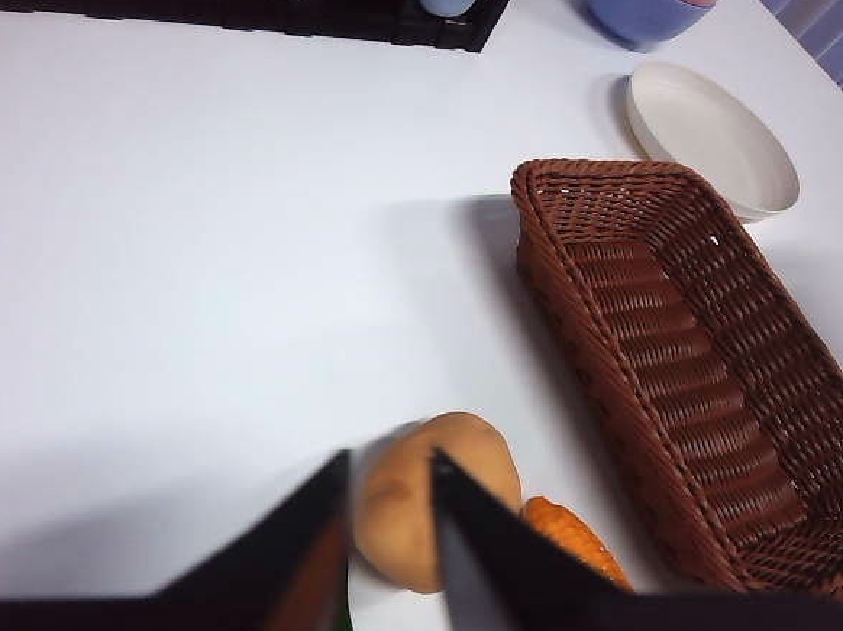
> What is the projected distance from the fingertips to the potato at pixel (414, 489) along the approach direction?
Close to 12.6 centimeters.
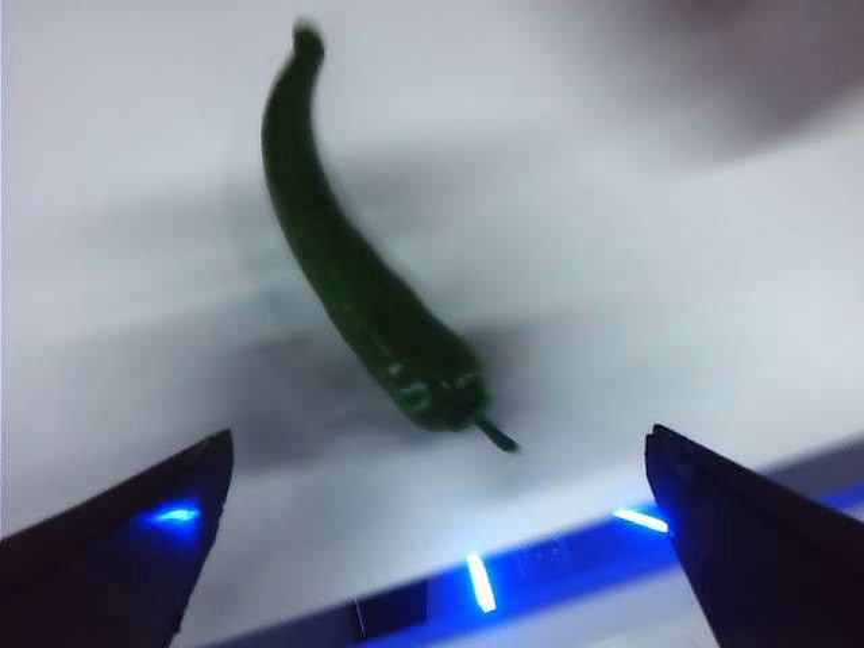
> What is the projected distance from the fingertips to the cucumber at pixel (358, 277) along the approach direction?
Close to 7.9 centimeters.
